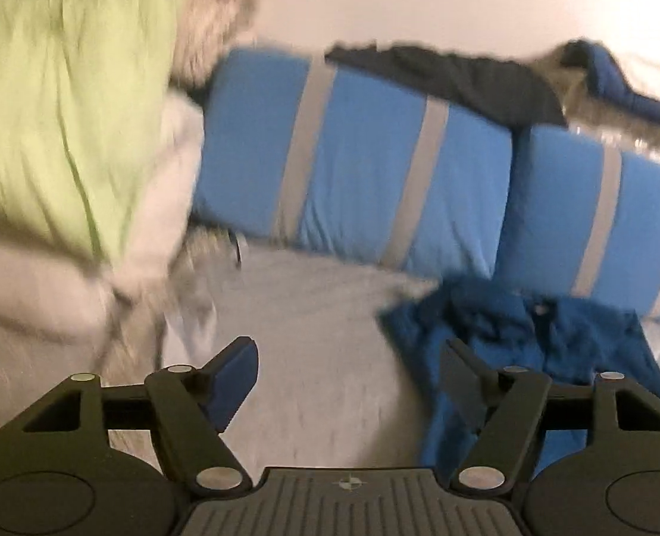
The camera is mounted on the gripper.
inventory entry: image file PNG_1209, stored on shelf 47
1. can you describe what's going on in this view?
a two-fingered gripper is reaching over a pale, fabric-covered surface that looks like a bed or couch. striped cushions line the back with some dark cloth draped on top, and a crumpled garment or cloth lies on the right. there's also a pile of bunched-up fabric on the left.
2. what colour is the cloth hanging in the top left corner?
it's a light lime green.
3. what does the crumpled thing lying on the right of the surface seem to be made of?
it looks like soft fabric.
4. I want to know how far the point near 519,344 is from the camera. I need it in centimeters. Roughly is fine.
55 centimeters
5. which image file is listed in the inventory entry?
the image file listed is PNG_1209.
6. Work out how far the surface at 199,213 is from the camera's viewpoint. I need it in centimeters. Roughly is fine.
67 centimeters
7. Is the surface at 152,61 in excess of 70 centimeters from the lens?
nope
